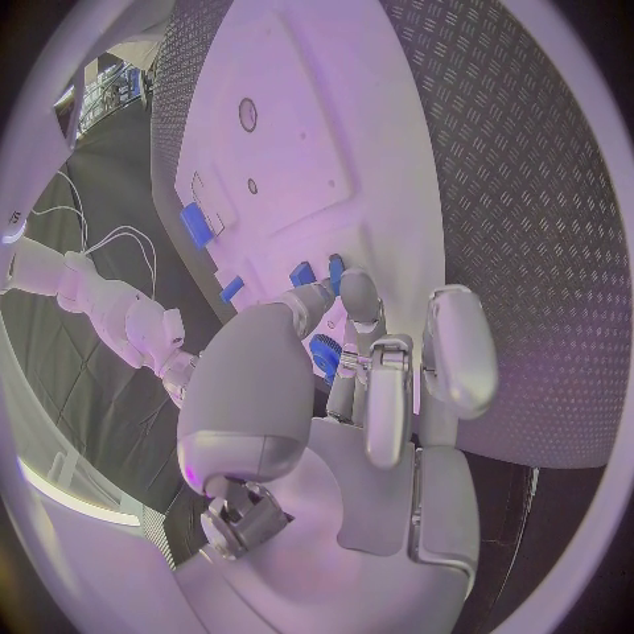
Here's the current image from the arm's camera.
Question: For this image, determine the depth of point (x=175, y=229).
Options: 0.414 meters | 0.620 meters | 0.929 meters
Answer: 0.414 meters

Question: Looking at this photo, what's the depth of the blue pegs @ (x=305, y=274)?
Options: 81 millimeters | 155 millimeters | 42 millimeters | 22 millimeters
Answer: 155 millimeters

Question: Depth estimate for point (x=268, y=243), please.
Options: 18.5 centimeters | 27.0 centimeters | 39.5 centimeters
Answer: 18.5 centimeters

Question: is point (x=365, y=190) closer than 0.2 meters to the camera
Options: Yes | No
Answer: Yes

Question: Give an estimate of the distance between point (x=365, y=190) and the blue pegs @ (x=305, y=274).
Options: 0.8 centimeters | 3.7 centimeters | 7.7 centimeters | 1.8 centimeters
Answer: 7.7 centimeters

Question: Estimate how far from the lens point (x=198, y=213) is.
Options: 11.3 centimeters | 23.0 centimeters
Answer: 23.0 centimeters

